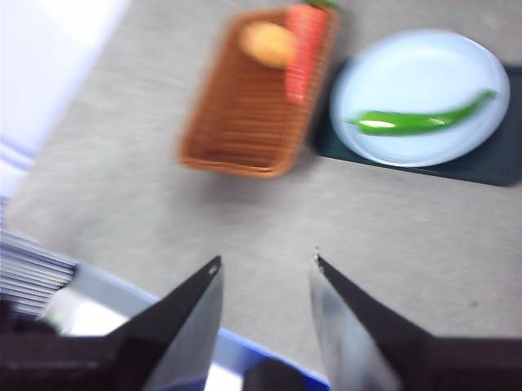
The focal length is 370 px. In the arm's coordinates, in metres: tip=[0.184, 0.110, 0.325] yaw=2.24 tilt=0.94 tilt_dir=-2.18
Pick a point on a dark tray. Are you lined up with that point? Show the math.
Dark tray: at (493, 163)
Going straight down, the gripper lands at: (373, 358)
Gap right in the picture ≈ 0.160 m
Gap up in the picture ≈ 0.196 m
Picture right, in the arm's axes = (cos(yaw), sin(yaw)) = (cos(2.24), sin(2.24)) = (-0.620, 0.784)
Picture up, in the arm's axes = (-sin(yaw), cos(yaw)) = (-0.784, -0.620)
Move = gap right · picture right + gap up · picture up = 0.160 · (-0.620, 0.784) + 0.196 · (-0.784, -0.620) = (-0.253, 0.004) m
Goal = tip + move = (0.184, 0.110) + (-0.253, 0.004) = (-0.069, 0.114) m
Length of the move = √((-0.253)² + 0.004²) = 0.253 m
Lined up (within 0.02 m)? 0.253 ≥ 0.02, so no
